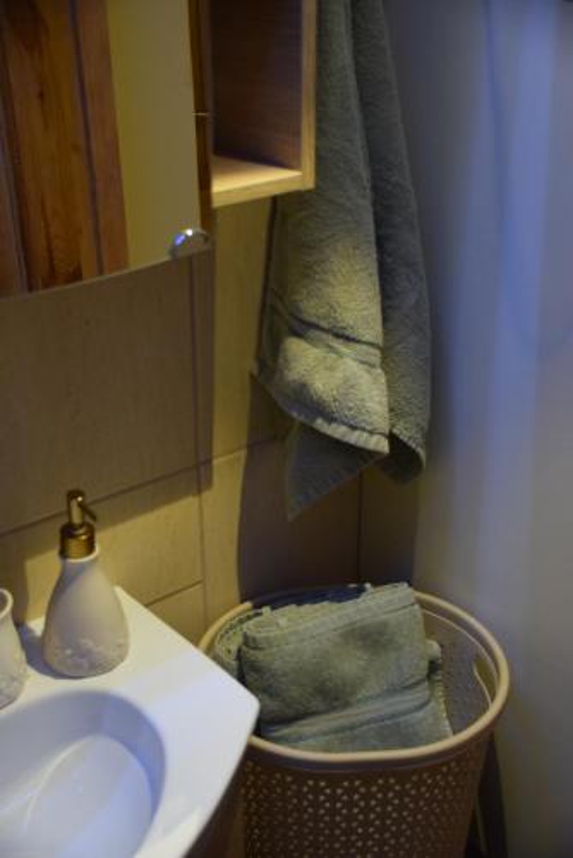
Work out how far the woven basket rim is from the camera's viewpoint. [m] Digits only. Answer: 1.63
What depth would a depth sensor at the camera report for the soap dispenser (m)? Digits only. Answer: 1.52
Can you tell if the gray folded towel at 340,671 is more than 4 m away from the camera? Answer: No.
how far away is the point at 496,84 from the camera in this shot
[m] Digits only. Answer: 1.57
What distance separates the point at 0,628 from the camera (m)? Digits only. Answer: 1.48
At what distance from the camera does the point at 122,711 appear (m)? Digits only. Answer: 1.52
Can you measure the gray folded towel at 340,671 to the woven basket rim at 388,755 (m)? Digits only. Answer: 0.13
